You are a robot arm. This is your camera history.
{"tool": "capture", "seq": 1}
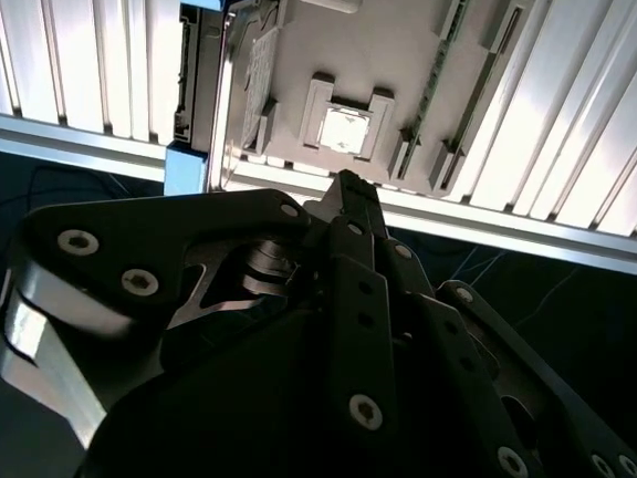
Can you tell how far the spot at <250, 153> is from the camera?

32.8 centimeters

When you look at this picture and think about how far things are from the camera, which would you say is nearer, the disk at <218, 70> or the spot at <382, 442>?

the spot at <382, 442>

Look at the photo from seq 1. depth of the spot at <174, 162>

21.2 centimeters

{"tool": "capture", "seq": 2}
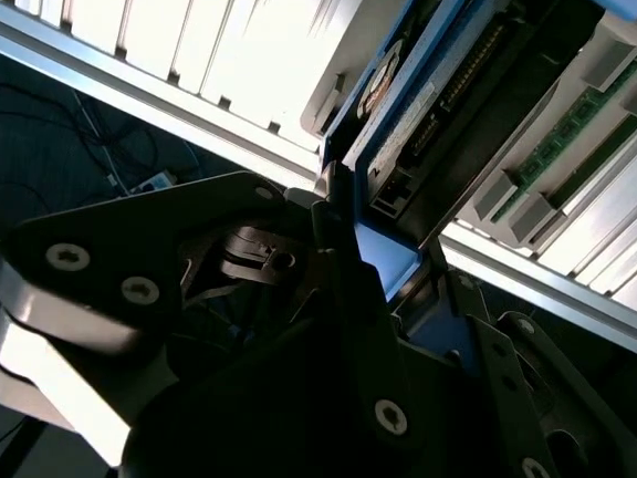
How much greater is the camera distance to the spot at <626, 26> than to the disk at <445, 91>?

14.4 centimeters

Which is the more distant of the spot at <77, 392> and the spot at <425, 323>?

the spot at <425, 323>

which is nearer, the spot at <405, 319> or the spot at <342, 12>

the spot at <405, 319>

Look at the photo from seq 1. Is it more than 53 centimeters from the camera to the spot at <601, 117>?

no

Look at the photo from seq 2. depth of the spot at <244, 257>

10.8 centimeters

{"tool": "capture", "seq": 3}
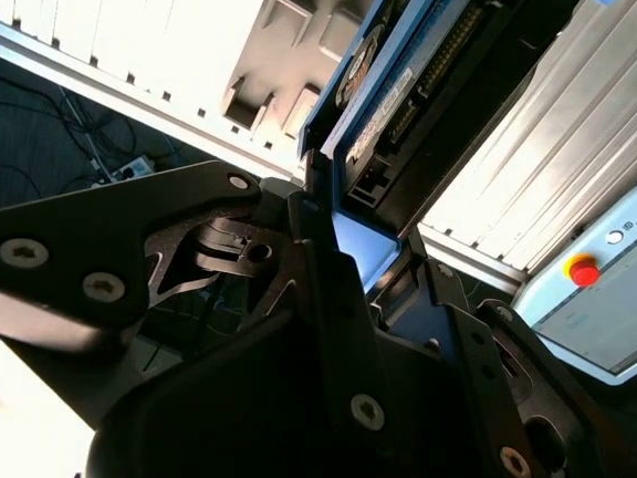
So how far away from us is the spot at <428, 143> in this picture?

12.4 centimeters

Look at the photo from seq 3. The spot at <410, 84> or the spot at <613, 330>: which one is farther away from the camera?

the spot at <613, 330>

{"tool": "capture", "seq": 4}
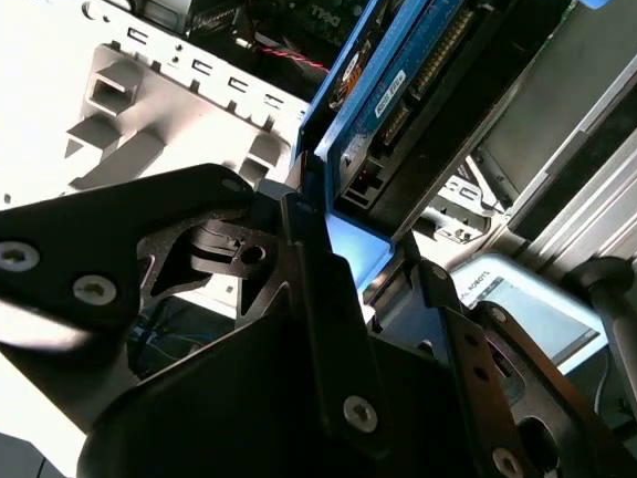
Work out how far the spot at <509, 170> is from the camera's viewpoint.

35.4 centimeters

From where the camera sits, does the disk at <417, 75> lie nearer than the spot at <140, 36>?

yes

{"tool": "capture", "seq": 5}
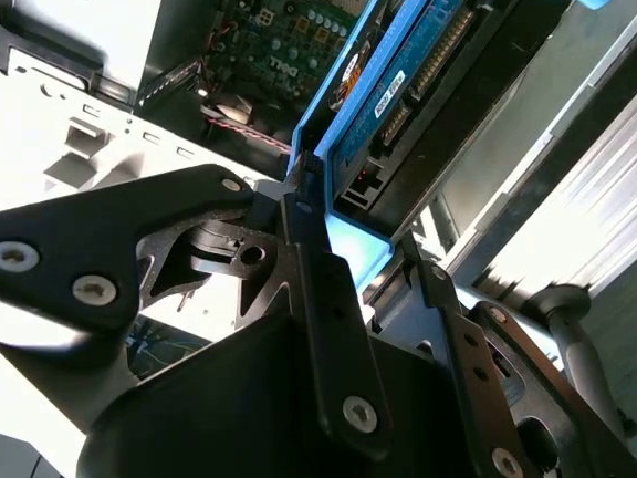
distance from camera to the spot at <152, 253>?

8.9 centimeters

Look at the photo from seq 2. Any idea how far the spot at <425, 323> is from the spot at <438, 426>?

4.7 centimeters

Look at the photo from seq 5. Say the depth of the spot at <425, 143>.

12.3 centimeters

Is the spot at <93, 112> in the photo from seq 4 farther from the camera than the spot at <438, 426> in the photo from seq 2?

yes

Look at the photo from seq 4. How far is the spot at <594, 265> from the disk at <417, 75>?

48.7 centimeters

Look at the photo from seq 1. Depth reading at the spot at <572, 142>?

35.0 centimeters

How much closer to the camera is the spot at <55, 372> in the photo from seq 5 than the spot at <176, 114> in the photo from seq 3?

40.9 centimeters

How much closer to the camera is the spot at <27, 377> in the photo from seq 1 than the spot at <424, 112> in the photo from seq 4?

3.2 centimeters

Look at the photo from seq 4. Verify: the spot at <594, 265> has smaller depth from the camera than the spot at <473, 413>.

no

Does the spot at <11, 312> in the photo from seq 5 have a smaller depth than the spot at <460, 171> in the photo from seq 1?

yes

